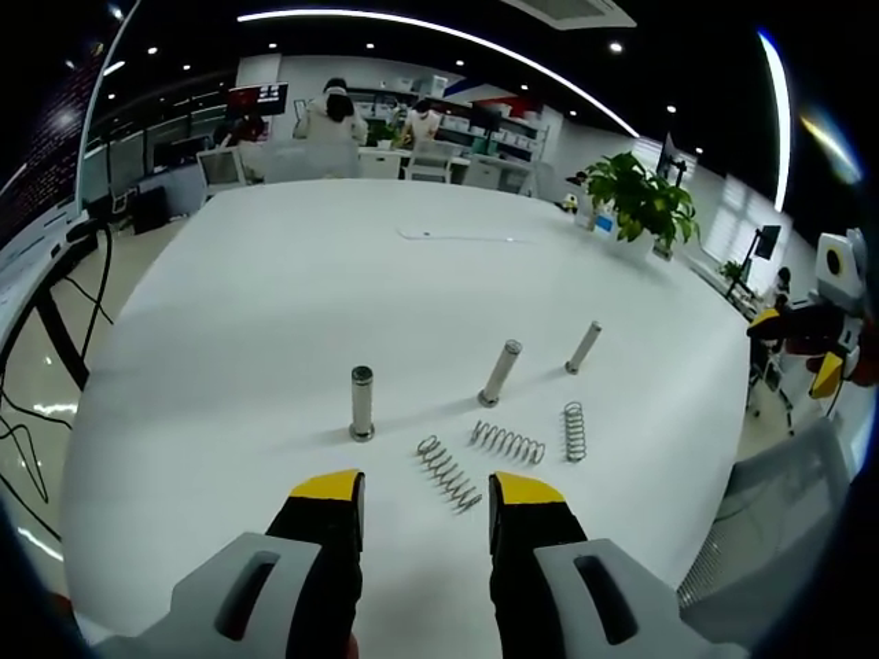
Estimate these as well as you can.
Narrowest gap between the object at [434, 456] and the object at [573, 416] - 8.0cm
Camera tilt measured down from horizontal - 37°
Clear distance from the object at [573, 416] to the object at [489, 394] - 6.1cm
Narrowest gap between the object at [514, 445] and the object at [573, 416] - 1.8cm
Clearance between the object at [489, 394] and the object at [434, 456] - 4.9cm
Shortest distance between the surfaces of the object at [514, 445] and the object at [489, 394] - 1.6cm
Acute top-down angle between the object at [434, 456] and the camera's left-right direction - 54°
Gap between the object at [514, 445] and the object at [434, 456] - 2.1cm
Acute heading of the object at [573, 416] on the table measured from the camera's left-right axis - 76°
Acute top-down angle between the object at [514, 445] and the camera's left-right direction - 18°
